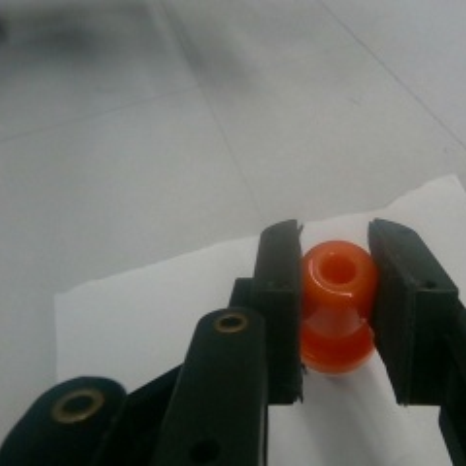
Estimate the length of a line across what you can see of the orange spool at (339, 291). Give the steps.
Physical size ≈ 2.9 cm
Edges: (337, 372), (341, 241)
Size in pixels = √((341 - 337)² + (372 - 241)²) = 131 px
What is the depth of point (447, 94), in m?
0.202
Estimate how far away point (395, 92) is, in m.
0.205
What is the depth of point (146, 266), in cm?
14.9
